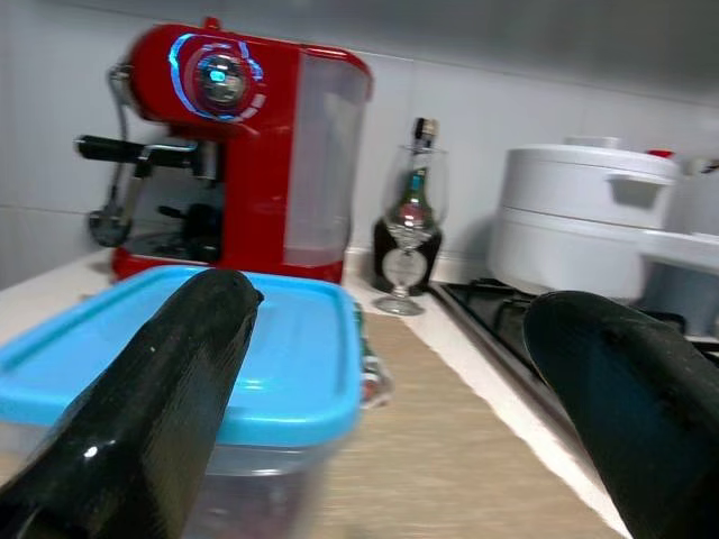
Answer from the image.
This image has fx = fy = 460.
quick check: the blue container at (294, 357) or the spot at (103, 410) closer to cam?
The spot at (103, 410).
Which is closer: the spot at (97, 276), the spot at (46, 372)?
The spot at (46, 372).
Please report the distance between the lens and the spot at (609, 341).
73 millimeters.
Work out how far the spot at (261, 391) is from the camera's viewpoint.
153 millimeters.
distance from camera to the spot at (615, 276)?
491 millimeters.
